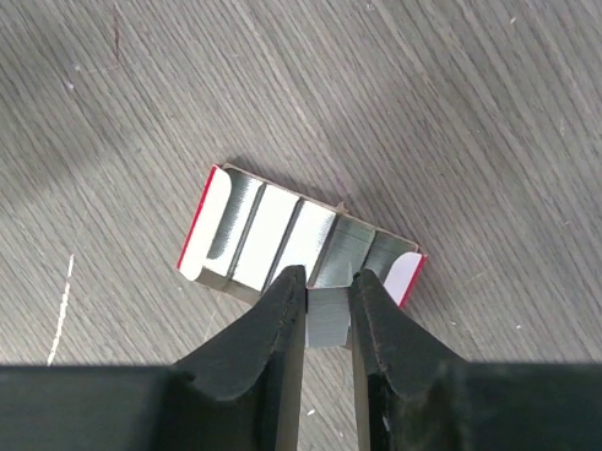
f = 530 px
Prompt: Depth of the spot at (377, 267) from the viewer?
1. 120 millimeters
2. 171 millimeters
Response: 2.

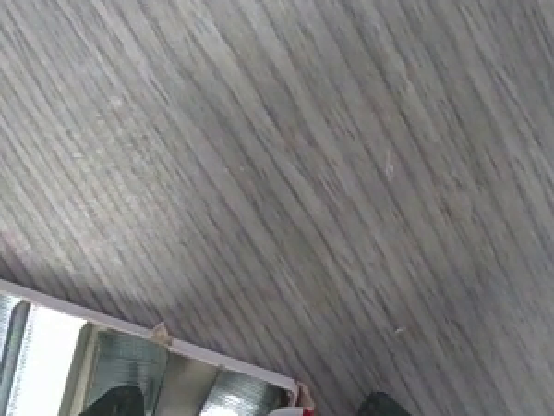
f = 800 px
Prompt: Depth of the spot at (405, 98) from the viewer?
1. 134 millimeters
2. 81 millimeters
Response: 1.

